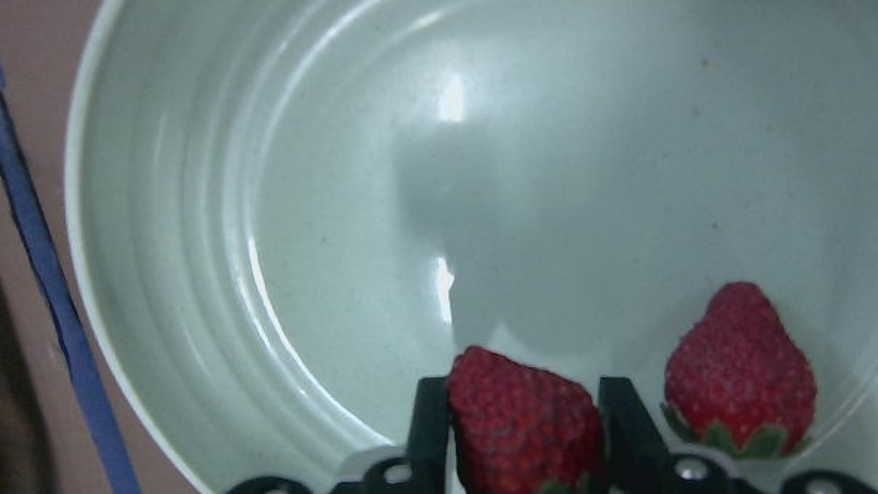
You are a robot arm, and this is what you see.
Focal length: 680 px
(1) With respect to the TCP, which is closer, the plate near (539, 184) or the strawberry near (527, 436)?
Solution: the strawberry
